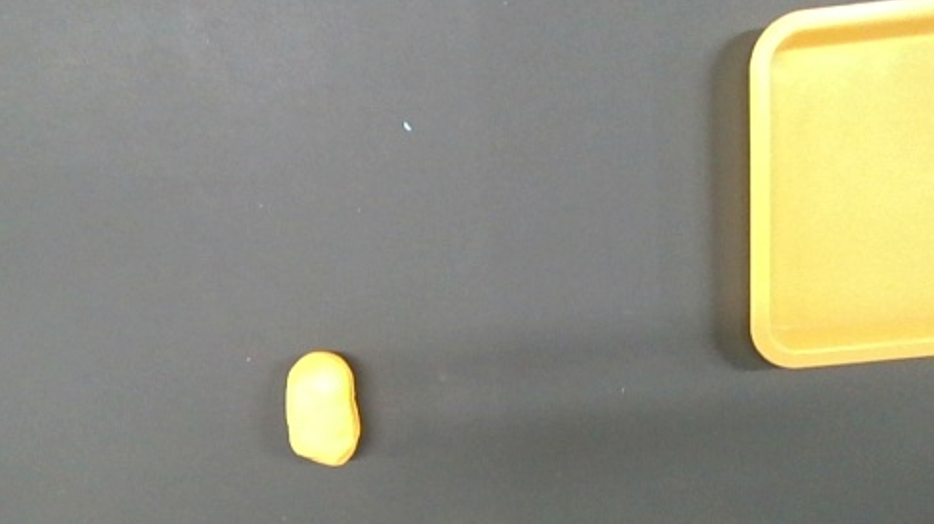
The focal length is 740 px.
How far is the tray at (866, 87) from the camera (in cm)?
54.5
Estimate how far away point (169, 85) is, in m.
0.57
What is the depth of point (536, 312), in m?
0.60
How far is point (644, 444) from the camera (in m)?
0.62
